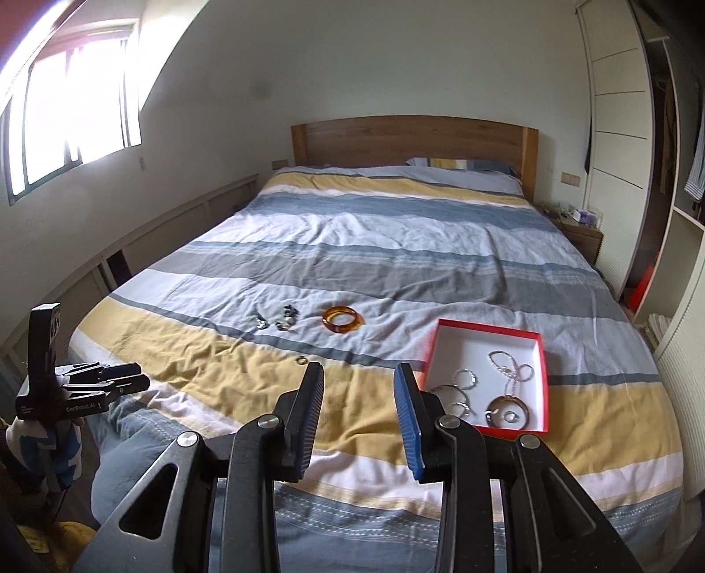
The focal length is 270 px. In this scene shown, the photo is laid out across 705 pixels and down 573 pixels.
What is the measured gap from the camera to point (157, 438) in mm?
298

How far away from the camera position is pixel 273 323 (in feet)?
1.871

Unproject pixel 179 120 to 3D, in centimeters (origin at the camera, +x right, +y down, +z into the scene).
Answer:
(-121.1, -121.3, 122.6)

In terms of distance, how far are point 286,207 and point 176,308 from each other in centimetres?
87.9

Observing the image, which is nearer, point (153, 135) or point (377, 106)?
point (153, 135)

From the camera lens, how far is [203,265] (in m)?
0.839

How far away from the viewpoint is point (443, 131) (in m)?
1.560

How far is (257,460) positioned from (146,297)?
914 mm

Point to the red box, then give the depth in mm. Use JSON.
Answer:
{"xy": [541, 375], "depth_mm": 375}

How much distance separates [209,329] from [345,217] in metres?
0.745

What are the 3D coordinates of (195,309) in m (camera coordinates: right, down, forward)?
(-0.426, 0.023, 0.621)

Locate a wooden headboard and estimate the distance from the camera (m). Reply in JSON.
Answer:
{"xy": [414, 137], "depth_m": 1.643}

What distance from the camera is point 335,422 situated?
0.380 meters

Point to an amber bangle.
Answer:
(343, 321)

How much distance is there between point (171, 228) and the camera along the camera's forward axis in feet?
4.775

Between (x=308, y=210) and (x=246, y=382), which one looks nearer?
(x=246, y=382)

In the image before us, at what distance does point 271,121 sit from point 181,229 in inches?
46.89

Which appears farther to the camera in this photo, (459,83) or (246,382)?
(459,83)

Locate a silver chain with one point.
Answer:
[513,366]

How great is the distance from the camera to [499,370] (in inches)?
16.72

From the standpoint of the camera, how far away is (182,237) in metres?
1.562
